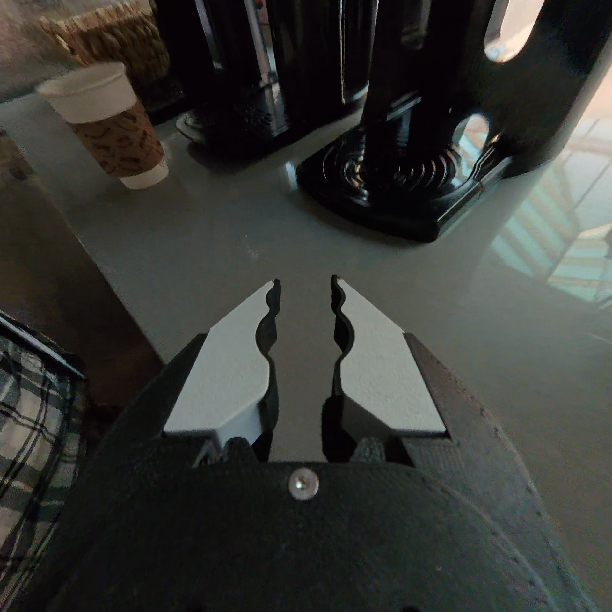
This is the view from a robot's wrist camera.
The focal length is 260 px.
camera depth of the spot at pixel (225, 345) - 8.7 centimetres
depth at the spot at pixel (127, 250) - 27.6 centimetres
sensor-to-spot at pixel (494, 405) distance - 15.2 centimetres
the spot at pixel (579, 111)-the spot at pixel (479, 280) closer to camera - the spot at pixel (479, 280)
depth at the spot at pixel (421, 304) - 19.6 centimetres
